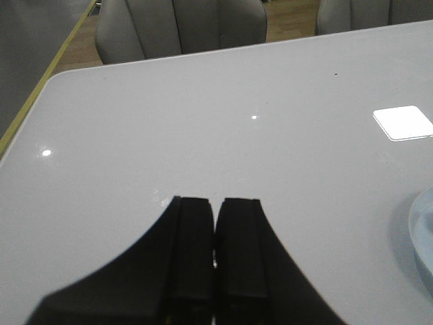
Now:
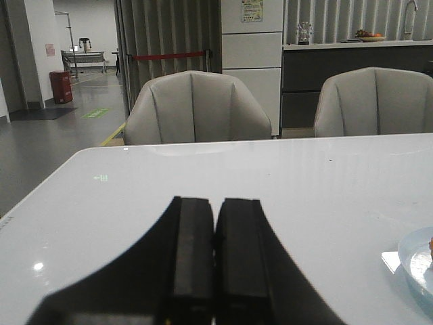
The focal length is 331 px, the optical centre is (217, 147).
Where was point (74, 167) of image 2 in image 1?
[49, 105]
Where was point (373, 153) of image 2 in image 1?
[384, 57]
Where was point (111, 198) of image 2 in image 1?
[97, 153]
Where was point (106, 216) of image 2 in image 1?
[96, 180]
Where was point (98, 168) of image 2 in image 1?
[76, 106]
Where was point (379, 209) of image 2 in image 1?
[389, 149]
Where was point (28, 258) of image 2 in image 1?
[23, 247]
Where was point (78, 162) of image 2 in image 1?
[52, 97]
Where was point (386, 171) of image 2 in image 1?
[398, 87]
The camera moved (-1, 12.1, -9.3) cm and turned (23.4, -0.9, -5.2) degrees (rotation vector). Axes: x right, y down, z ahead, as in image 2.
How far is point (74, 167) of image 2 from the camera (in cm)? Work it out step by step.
Match in image 1: (49, 105)
Lens distortion: small
Corrected for the turn = (49, 105) rotated by (-23.4, 0.9, 5.2) degrees = (50, 227)
Parallax in y = 227 - 167 = 60 px
Pixels from centre = 227 - 147 = 80 px
Depth = (focal length * move down - pixels from centre * move ahead) / parallax = (331 * 12.1 - 80 * (-9.3)) / 60 = (4005.1 - (-744)) / 60 = 4749.1 / 60 = 79.2 cm
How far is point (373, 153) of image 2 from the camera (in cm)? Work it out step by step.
Match in image 1: (384, 57)
Lens distortion: small
Corrected for the turn = (384, 57) rotated by (-23.4, 0.9, 5.2) degrees = (389, 210)
Parallax in y = 210 - 153 = 57 px
Pixels from centre = 210 - 147 = 63 px
Depth = (focal length * move down - pixels from centre * move ahead) / parallax = (331 * 12.1 - 63 * (-9.3)) / 57 = (4005.1 - (-585.9)) / 57 = 4591 / 57 = 80.5 cm
